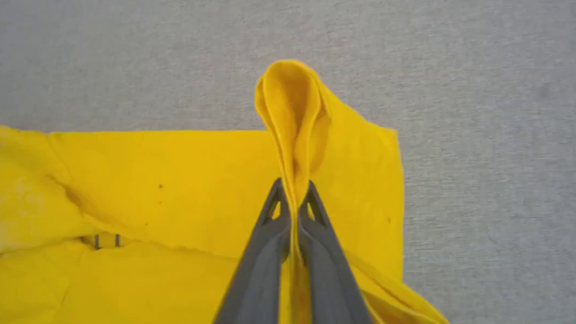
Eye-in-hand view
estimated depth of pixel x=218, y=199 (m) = 0.185
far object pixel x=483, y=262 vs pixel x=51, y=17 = pixel x=51, y=17
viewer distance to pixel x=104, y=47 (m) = 0.244
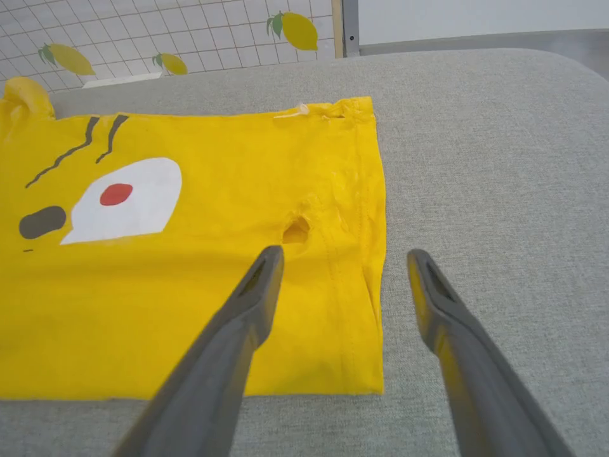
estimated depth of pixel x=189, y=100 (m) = 0.320
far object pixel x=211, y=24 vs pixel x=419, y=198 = pixel x=211, y=24
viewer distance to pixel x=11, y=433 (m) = 0.161
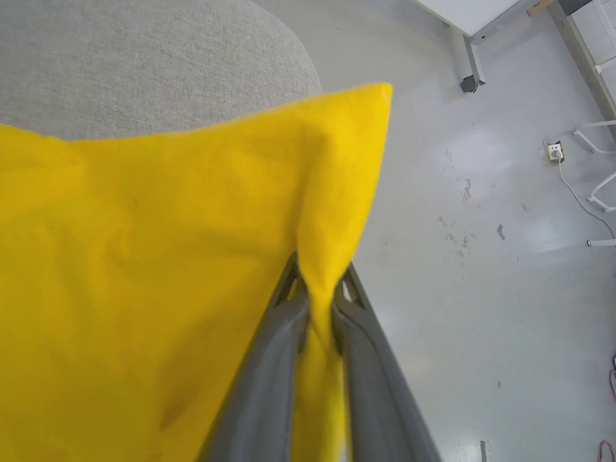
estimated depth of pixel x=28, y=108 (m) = 0.163
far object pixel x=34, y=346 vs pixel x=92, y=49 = pixel x=92, y=49
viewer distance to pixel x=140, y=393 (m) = 0.153
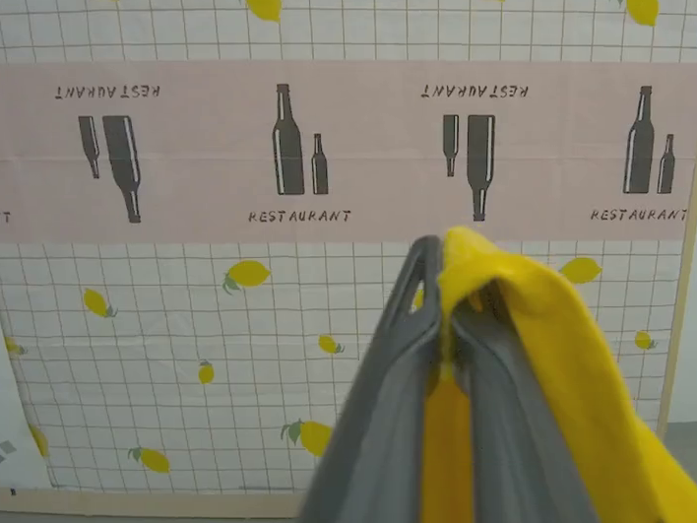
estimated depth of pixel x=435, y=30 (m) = 0.695
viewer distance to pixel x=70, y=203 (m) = 0.867
